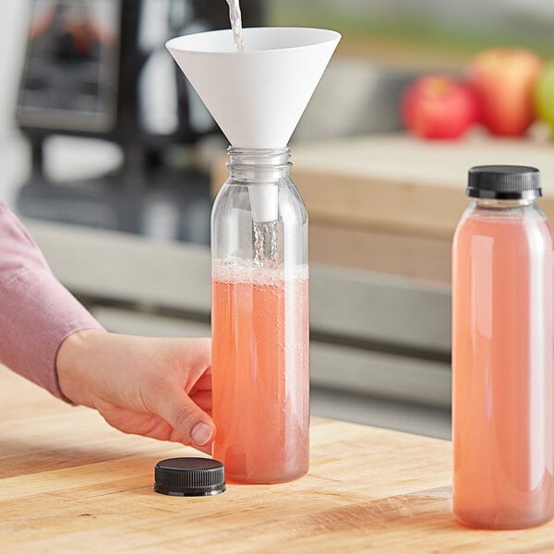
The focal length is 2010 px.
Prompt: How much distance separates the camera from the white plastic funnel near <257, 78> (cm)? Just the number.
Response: 105.2

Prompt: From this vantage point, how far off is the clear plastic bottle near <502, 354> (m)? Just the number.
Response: 1.006

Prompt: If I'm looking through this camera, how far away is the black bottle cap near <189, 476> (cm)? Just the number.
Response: 108.0

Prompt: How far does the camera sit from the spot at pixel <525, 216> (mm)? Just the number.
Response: 1003

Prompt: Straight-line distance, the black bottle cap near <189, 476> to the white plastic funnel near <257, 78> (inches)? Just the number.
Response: 8.5

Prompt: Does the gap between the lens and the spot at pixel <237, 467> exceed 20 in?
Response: yes

